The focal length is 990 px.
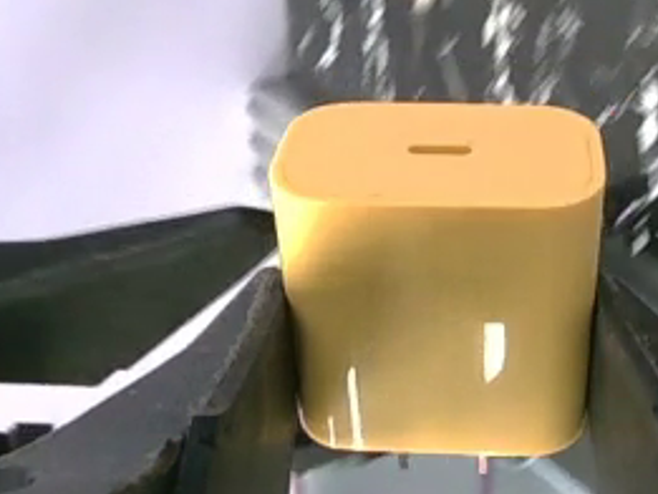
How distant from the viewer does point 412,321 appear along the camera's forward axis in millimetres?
122

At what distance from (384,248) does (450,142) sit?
1.6 cm

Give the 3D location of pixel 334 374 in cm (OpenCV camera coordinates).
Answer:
(0.1, 1.6, 12.9)

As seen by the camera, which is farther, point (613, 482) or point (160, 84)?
point (160, 84)

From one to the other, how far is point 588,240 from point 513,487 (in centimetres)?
53.4

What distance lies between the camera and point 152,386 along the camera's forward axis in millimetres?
104

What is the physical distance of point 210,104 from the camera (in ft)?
2.546

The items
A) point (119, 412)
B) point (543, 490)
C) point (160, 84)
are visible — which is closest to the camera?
point (119, 412)

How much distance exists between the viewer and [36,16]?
68.4 cm

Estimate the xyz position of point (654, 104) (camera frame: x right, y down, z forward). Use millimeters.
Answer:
(144, -63, 420)

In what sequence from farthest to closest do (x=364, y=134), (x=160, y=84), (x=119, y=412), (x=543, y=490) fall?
1. (x=160, y=84)
2. (x=543, y=490)
3. (x=364, y=134)
4. (x=119, y=412)

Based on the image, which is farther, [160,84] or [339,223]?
[160,84]

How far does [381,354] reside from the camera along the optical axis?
126 mm

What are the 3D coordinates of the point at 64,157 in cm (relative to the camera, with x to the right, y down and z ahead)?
(-18.8, -6.6, 73.9)

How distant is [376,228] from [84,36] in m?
0.632

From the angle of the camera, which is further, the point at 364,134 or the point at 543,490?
the point at 543,490

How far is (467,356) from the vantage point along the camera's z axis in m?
0.124

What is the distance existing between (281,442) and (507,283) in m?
0.034

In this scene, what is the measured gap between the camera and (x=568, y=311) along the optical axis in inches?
4.66

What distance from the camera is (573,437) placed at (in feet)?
0.428

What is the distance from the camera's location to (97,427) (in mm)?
94

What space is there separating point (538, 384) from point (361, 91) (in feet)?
1.744

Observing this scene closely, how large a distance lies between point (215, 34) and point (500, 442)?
0.657m
